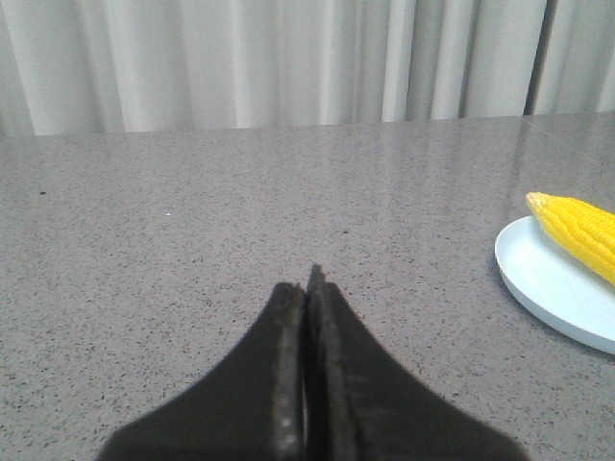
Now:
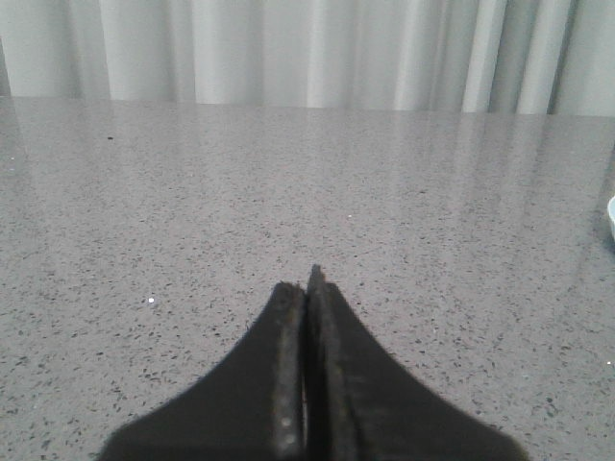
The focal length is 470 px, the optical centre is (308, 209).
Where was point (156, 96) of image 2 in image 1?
[82, 126]
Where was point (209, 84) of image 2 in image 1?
[137, 111]
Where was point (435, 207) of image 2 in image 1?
[357, 247]
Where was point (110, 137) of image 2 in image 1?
[42, 189]
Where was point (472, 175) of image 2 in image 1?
[389, 203]
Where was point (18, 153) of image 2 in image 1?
out of view
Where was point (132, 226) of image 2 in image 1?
[80, 305]
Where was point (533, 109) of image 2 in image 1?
[445, 114]
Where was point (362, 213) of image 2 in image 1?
[294, 262]
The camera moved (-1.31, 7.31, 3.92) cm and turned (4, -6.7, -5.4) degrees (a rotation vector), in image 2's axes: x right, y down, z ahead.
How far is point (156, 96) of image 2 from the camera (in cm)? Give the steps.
In image 1: (82, 126)
Lens distortion: small
Corrected for the turn = (82, 126) rotated by (-4, 6.7, 5.4) degrees = (155, 145)
Parallax in y = 145 - 96 = 49 px
Pixels from centre = 145 - 209 = -64 px
Depth = (focal length * move down - pixels from centre * move ahead) / parallax = (470 * 7.31 - (-64) * 3.92) / 49 = (3435.7 - (-250.88)) / 49 = 3686.58 / 49 = 75.2 cm
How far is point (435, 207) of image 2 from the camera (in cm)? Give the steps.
In image 1: (357, 247)
Lens distortion: small
Corrected for the turn = (357, 247) rotated by (-4, 6.7, 5.4) degrees = (409, 289)
Parallax in y = 289 - 207 = 82 px
Pixels from centre = 289 - 209 = 80 px
Depth = (focal length * move down - pixels from centre * move ahead) / parallax = (470 * 7.31 - 80 * 3.92) / 82 = (3435.7 - 313.6) / 82 = 3122.1 / 82 = 38.1 cm
